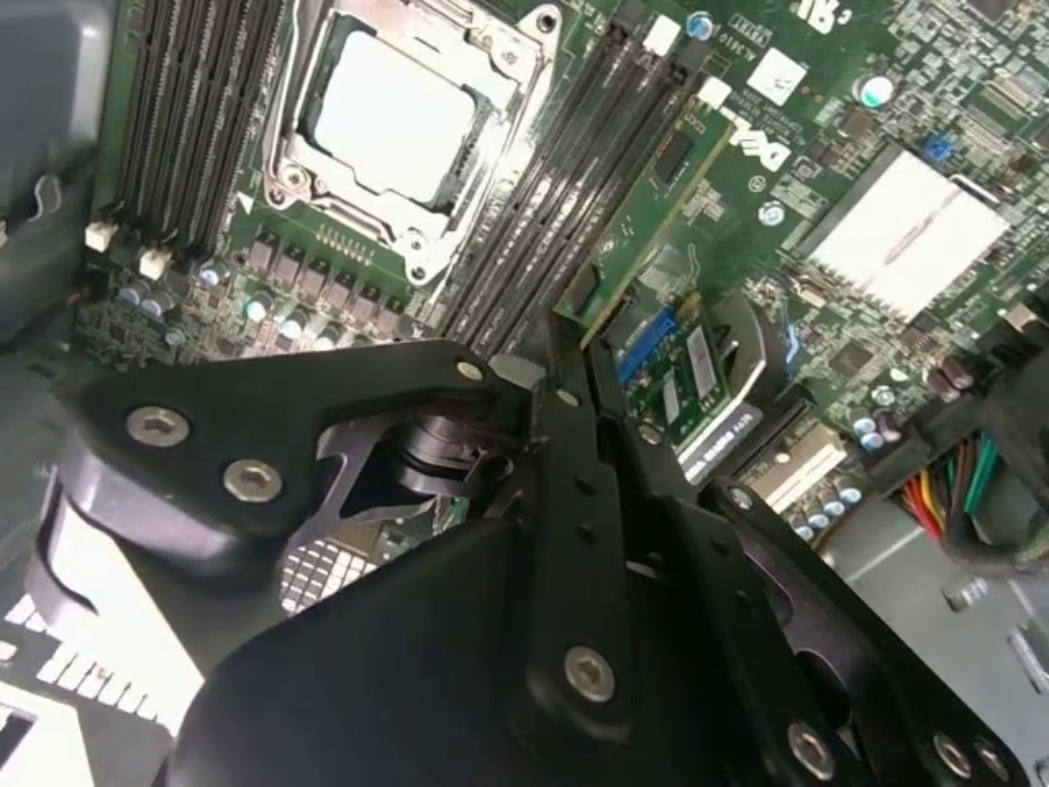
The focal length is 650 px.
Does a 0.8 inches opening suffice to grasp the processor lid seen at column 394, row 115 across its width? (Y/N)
N

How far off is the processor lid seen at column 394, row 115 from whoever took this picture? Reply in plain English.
Along the camera's viewing axis, the processor lid seen at column 394, row 115 is 0.203 metres out.

